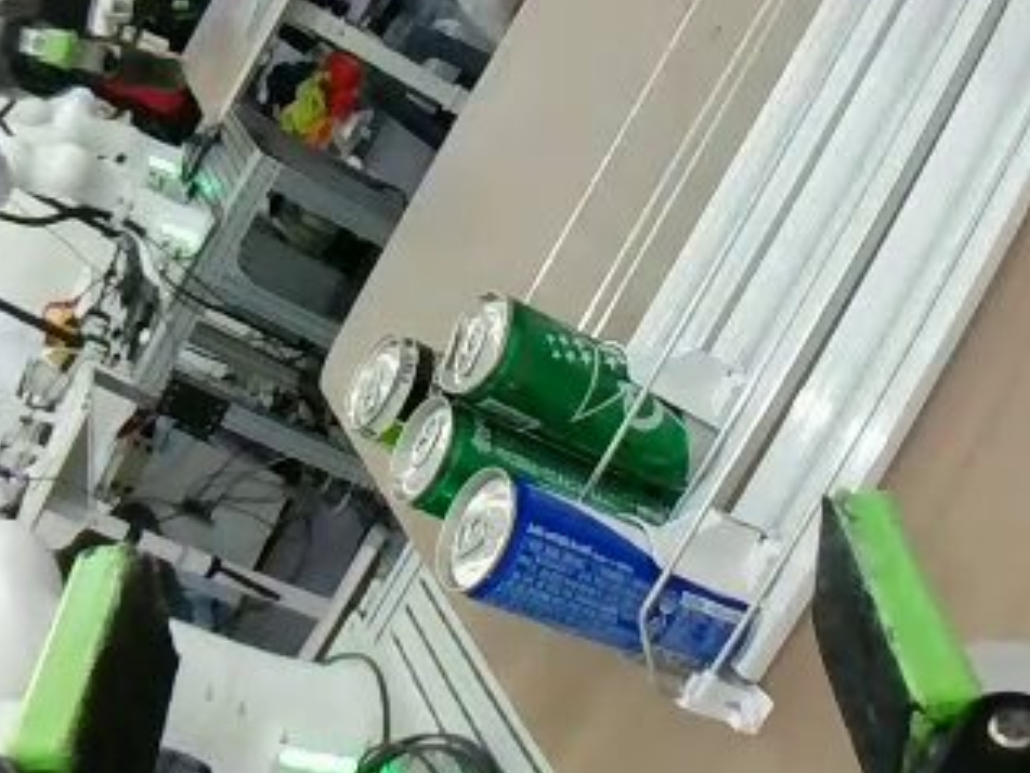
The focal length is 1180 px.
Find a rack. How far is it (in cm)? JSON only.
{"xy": [794, 280], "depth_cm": 57.7}
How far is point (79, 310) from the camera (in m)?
2.73
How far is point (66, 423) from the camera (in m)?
2.42
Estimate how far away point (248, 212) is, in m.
2.59
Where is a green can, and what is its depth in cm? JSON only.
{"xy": [534, 371], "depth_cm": 50.7}
